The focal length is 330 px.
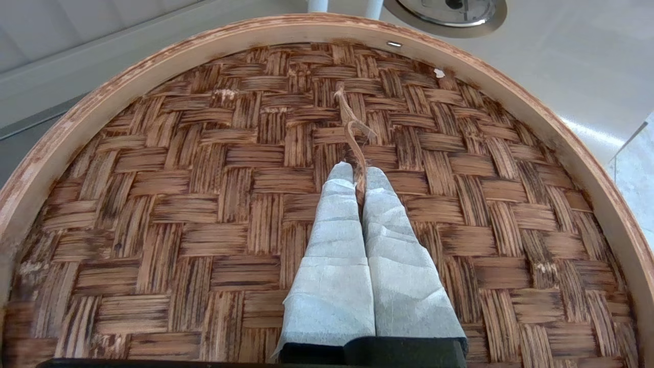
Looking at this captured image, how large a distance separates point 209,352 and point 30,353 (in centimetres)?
5.7

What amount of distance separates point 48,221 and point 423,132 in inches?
6.62

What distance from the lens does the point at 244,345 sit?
115mm

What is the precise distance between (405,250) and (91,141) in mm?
144

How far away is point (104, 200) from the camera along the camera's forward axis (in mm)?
136

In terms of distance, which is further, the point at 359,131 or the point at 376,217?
the point at 359,131

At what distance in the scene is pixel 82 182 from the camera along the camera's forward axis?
13.7 cm

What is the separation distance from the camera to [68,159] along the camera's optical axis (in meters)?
0.14

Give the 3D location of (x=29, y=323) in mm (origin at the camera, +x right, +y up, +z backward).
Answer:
(-101, -46, -111)

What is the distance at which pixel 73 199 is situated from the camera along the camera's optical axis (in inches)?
5.25

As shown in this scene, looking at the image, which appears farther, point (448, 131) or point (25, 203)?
point (448, 131)

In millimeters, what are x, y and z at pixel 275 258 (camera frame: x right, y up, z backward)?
(-21, -28, -130)

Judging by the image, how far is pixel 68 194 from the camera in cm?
13.4

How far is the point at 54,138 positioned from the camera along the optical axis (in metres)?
0.14

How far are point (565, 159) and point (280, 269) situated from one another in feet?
0.49

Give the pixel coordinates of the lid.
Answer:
(204, 194)

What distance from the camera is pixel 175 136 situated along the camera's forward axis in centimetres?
15.4
